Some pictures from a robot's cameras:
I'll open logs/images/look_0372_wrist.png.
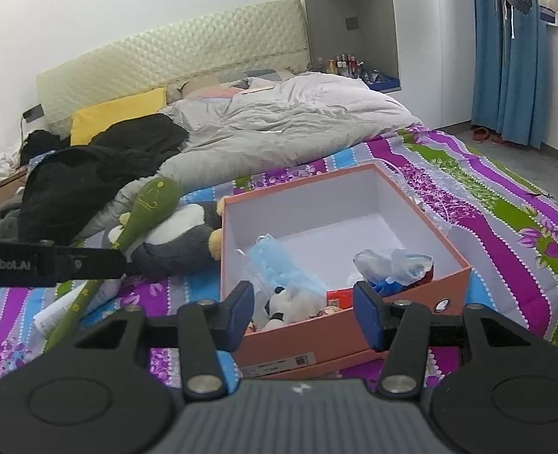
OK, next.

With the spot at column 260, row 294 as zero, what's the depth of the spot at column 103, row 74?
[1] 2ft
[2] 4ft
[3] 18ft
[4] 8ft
2
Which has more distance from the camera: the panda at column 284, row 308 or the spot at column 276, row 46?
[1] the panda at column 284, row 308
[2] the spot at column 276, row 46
2
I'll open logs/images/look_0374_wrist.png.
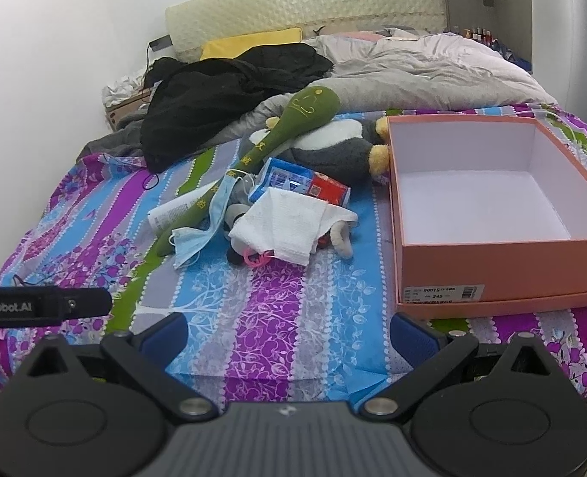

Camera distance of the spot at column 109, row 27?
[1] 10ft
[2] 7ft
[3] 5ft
3
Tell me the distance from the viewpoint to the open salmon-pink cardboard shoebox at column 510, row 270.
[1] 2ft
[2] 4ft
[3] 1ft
3
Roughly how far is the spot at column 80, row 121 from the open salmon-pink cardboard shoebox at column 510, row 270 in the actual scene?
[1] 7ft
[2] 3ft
1
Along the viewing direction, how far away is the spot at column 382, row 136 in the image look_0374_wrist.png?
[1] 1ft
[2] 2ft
2
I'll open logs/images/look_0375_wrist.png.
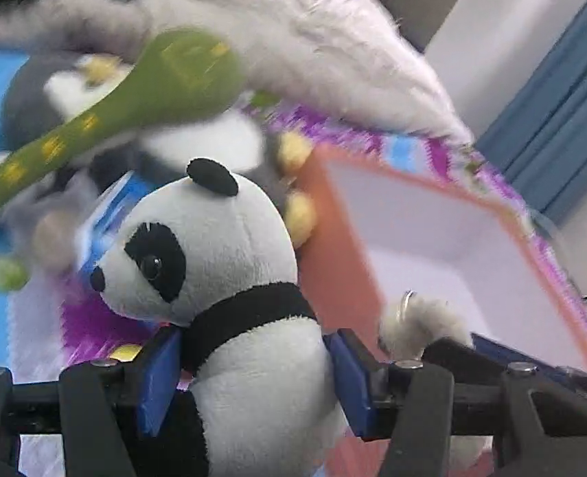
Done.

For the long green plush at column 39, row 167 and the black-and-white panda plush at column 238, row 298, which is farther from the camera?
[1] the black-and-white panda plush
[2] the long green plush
2
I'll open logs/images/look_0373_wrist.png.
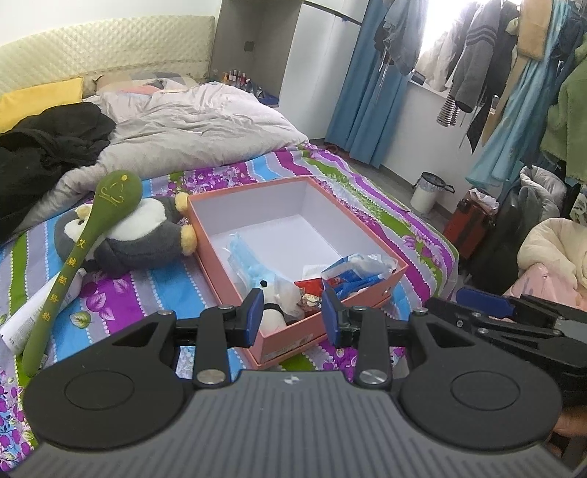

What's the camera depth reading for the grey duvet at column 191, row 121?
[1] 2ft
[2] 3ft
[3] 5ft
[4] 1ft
2
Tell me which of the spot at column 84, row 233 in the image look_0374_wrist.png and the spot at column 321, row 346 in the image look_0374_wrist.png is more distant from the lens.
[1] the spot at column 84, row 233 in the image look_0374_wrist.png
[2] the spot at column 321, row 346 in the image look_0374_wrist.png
1
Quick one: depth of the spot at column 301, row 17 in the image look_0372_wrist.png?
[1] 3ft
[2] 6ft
2
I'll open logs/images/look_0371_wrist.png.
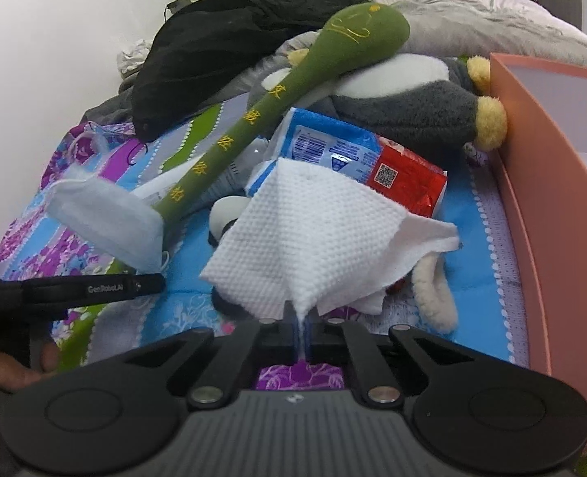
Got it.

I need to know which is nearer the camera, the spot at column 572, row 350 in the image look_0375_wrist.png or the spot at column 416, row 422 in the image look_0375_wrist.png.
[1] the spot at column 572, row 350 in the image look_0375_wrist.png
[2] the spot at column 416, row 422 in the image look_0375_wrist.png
2
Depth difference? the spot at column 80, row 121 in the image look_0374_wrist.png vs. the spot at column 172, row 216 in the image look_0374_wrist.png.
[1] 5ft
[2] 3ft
2
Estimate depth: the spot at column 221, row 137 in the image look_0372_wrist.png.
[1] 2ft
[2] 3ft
2
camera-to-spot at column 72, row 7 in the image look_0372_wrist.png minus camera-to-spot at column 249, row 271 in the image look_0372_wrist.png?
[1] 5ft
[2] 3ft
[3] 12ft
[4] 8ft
2
